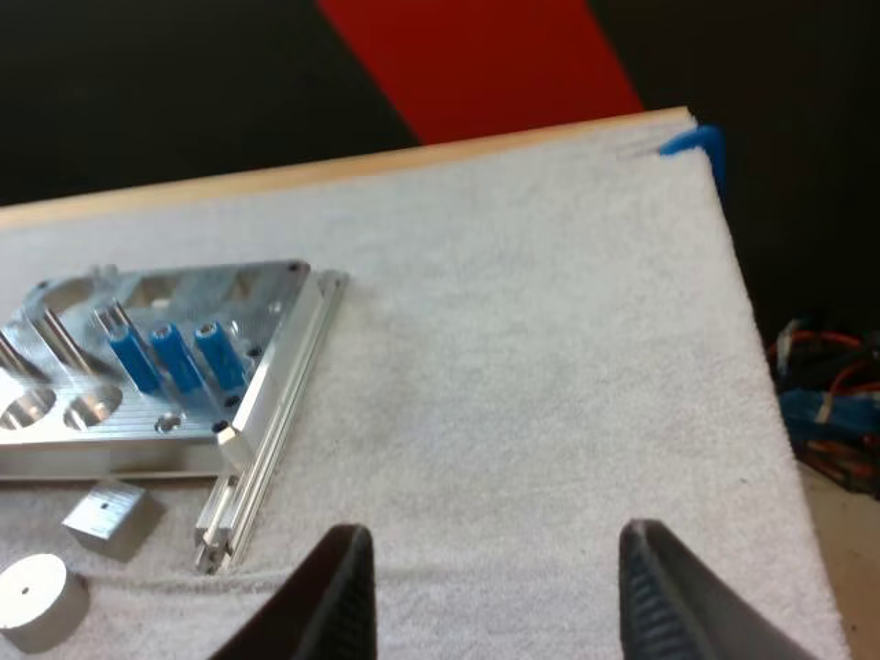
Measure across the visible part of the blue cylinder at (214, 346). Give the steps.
Actual size ≈ 4.8 cm
Endpoints: (203, 325), (236, 387)
Size in the image = √((236 - 203)² + (387 - 325)²) = 70 px
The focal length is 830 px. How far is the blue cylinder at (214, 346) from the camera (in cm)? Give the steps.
Depth = focal length · actual size / size in the image = 830 · 4.8 / 70 = 56.9 cm
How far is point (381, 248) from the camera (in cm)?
74.0
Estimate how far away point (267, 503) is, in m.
0.55
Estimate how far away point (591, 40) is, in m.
1.07
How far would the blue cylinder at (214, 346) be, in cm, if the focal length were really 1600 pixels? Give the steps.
Depth = focal length · actual size / size in the image = 1600 · 4.8 / 70 = 109.7 cm
